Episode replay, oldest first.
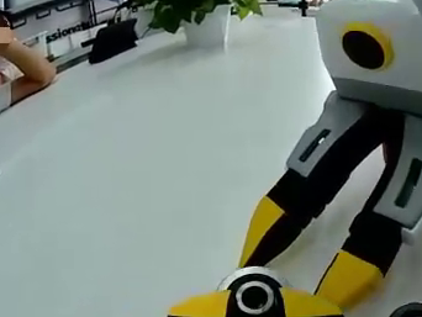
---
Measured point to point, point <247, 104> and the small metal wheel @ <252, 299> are 27.6 cm apart.
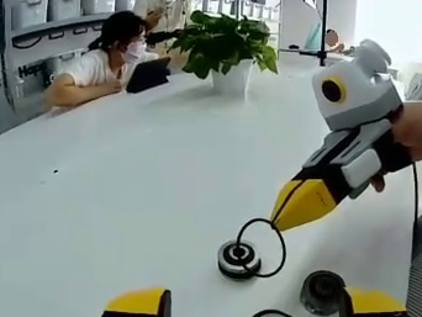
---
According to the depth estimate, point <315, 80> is 23.1 cm from the camera.
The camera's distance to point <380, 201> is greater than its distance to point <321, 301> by 13.6 cm.
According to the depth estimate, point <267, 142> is 52.0 cm from the camera.
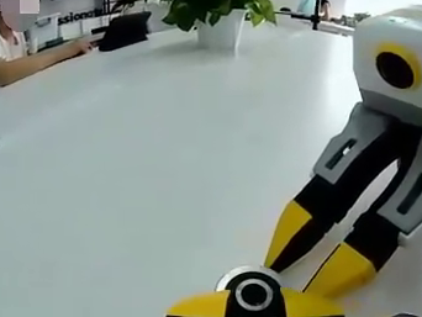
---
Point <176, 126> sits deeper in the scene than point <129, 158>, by 5.3 cm.
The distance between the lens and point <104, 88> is 47.5 cm.
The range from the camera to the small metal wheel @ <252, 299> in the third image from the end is 12.0 cm.
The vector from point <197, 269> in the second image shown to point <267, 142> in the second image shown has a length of 33.1 cm.
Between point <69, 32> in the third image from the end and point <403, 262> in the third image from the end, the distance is 298.6 cm.
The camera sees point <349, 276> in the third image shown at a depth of 10.5 cm.
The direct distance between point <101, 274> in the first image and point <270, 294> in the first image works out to 11.9 cm.
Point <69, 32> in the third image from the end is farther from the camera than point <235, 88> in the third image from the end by 180.2 cm.
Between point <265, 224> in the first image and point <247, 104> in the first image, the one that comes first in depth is point <265, 224> in the first image.
